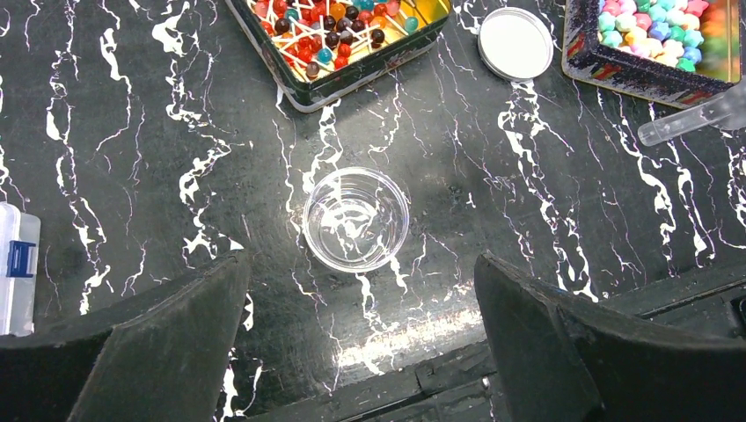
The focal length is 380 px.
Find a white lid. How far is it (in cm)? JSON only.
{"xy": [516, 47], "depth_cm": 41.7}
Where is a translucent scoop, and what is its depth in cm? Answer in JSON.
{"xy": [723, 110], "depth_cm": 43.2}
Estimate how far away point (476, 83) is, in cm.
40.3
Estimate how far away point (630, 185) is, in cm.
41.2
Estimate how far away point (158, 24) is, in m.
0.36
